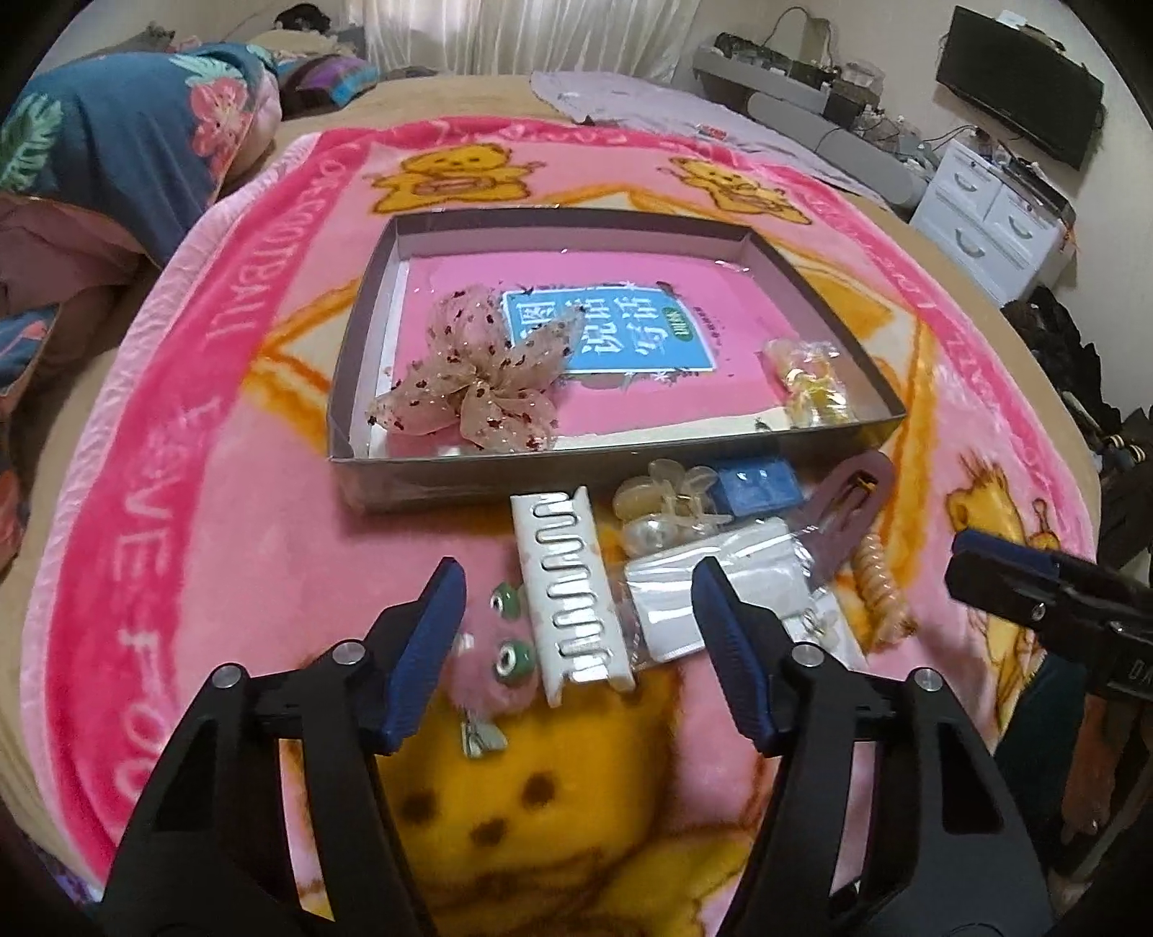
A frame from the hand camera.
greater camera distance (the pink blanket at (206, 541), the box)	the box
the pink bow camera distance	7.6 inches
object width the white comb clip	1.0 inches
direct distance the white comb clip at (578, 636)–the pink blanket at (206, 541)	7.0 inches
